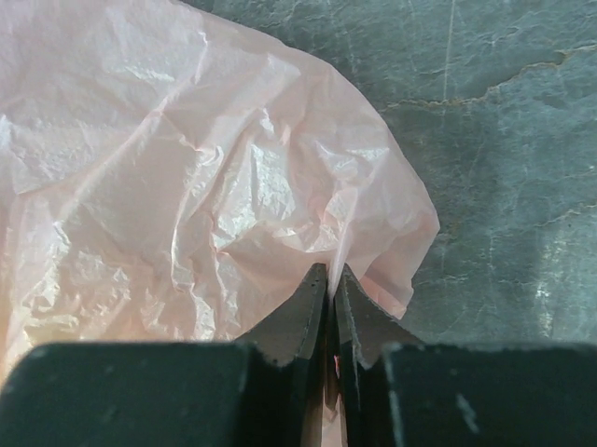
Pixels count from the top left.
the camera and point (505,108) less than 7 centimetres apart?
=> No
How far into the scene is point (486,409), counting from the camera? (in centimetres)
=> It's roughly 2.9 centimetres from the lens.
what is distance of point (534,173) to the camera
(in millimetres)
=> Point (534,173) sits about 154 millimetres away.
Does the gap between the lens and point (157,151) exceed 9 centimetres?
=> Yes
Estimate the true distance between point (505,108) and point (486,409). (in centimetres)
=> I'd say 15.9 centimetres.
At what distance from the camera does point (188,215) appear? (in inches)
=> Approximately 7.6 inches.
